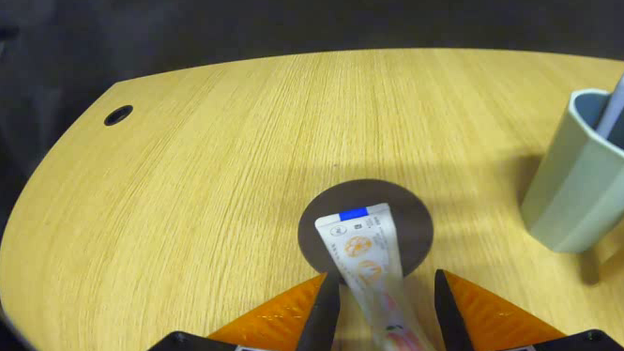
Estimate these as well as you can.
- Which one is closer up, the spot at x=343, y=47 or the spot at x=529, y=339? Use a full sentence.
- Between the spot at x=529, y=339 and the spot at x=343, y=47, the nearer to the camera turns out to be the spot at x=529, y=339.
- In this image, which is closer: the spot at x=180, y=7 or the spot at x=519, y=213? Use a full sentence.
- Looking at the spot at x=180, y=7 and the spot at x=519, y=213, the camera sits closer to the spot at x=519, y=213.
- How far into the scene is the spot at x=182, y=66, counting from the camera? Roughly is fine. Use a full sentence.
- The spot at x=182, y=66 sits 509mm from the camera.
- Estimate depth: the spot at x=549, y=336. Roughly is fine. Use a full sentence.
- The range from the camera to the spot at x=549, y=336 is 62mm.
